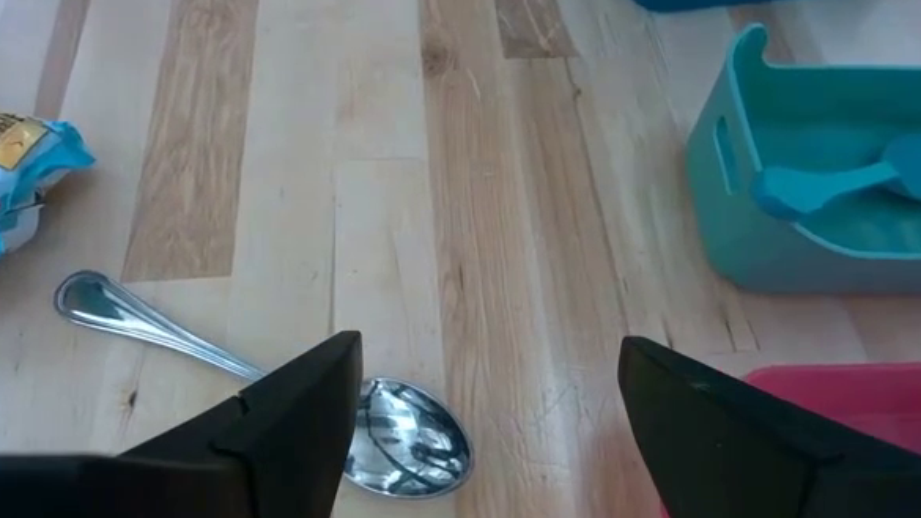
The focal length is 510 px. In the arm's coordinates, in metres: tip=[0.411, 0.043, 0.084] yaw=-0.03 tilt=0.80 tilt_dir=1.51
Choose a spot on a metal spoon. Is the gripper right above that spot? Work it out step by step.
Metal spoon: at (391, 441)
Where the gripper would land: (468, 422)
Gap right in the image ≈ -0.028 m
Gap up in the image ≈ -0.009 m
Image right, in the arm's axes = (cos(yaw), sin(yaw)) = (cos(-0.03), sin(-0.03)) = (1.000, -0.030)
Image up, in the arm's axes = (-sin(yaw), cos(yaw)) = (0.030, 1.000)
Move = gap right × image right + gap up × image up = -0.028 × (1.000, -0.030) + (-0.009) × (0.030, 1.000) = (-0.028, -0.008) m
Target = tip + move = (0.411, 0.043) + (-0.028, -0.008) = (0.383, 0.035) m
Length of the move = √((-0.028)² + (-0.008)²) = 0.029 m
Lined up (within 0.02 m)? 0.029 ≥ 0.02, so no
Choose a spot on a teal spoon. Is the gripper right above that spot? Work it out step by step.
Teal spoon: at (839, 178)
Where the gripper would land: (468, 422)
Gap right in the image ≈ 0.134 m
Gap up in the image ≈ 0.078 m
Image right, in the arm's axes = (cos(yaw), sin(yaw)) = (cos(-0.03), sin(-0.03)) = (1.000, -0.030)
Image up, in the arm's axes = (-sin(yaw), cos(yaw)) = (0.030, 1.000)
Move = gap right × image right + gap up × image up = 0.134 × (1.000, -0.030) + 0.078 × (0.030, 1.000) = (0.136, 0.074) m
Target = tip + move = (0.411, 0.043) + (0.136, 0.074) = (0.547, 0.117) m
Length of the move = √(0.136² + 0.074²) = 0.155 m
Lined up (within 0.02 m)? 0.155 ≥ 0.02, so no
